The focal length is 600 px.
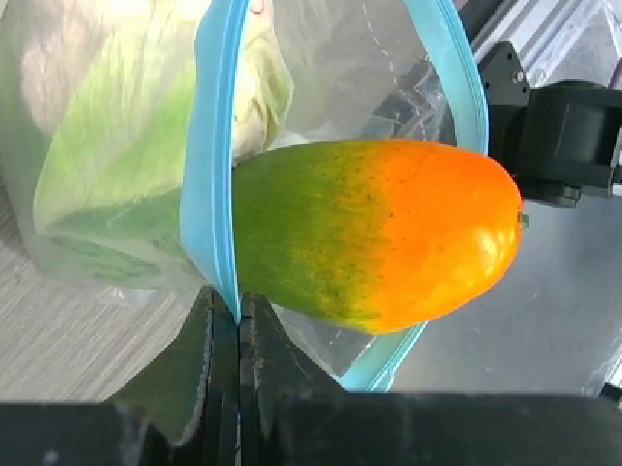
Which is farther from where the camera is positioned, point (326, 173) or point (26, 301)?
point (26, 301)

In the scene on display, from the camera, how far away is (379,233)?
0.601ft

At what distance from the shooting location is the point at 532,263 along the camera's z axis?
2.176ft

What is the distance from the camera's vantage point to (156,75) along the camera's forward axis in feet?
0.589

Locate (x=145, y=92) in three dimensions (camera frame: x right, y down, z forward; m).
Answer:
(-0.051, -0.043, 0.179)

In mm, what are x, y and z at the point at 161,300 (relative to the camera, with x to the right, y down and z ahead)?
(-100, 45, 393)

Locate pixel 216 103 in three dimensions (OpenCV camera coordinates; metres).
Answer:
(-0.019, -0.026, 0.121)

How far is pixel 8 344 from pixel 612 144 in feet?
1.326

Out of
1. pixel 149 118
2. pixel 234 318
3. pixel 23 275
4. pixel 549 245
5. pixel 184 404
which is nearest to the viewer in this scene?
pixel 184 404

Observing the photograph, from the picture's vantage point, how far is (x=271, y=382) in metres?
0.087

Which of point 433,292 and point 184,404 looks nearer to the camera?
point 184,404

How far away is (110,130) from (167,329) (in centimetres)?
24.2

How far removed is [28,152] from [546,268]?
1.991ft

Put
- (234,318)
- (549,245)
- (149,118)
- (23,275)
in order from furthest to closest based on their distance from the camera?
(549,245) > (23,275) > (149,118) > (234,318)

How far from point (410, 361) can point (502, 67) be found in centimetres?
27.9

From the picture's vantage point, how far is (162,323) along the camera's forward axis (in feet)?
1.303

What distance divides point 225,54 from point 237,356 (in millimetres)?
60

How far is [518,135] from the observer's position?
46.8cm

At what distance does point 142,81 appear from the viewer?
17.9 cm

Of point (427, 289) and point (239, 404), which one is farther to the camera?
point (427, 289)

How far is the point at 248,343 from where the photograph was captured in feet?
0.346

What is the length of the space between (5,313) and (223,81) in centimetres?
27.4

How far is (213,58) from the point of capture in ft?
0.400
